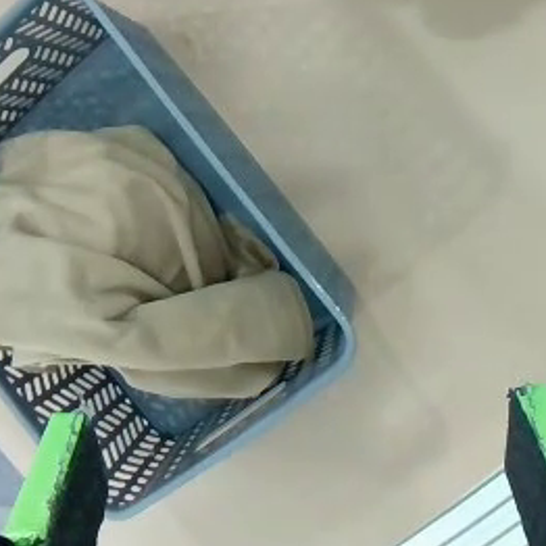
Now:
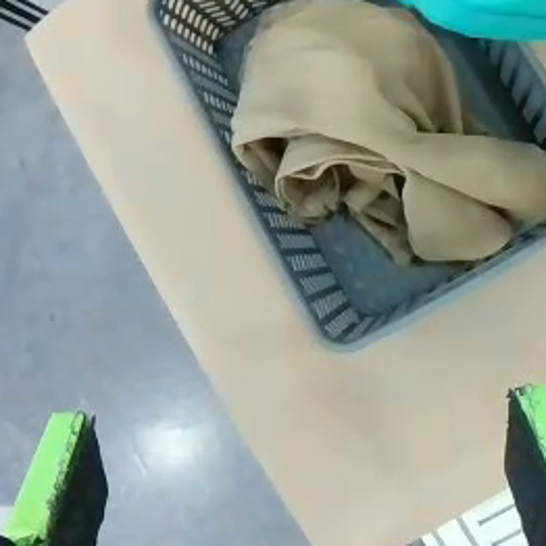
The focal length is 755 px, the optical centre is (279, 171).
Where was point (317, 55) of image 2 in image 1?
[15, 243]
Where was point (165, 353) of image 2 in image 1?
hidden
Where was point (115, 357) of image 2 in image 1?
hidden
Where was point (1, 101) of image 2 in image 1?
out of view
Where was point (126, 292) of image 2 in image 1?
hidden
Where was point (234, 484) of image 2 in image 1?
hidden
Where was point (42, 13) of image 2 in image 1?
out of view
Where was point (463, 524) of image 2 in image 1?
out of view
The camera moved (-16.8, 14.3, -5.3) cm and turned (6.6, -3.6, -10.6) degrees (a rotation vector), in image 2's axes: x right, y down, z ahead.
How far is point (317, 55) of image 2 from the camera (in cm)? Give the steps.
Same point in image 1: (15, 243)
Lens distortion: too large to triangulate
Estimated depth ≈ 49.3 cm
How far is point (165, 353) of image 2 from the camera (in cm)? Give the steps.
Same point in image 1: hidden, so can't triangulate
Estimated depth ≈ 157.2 cm
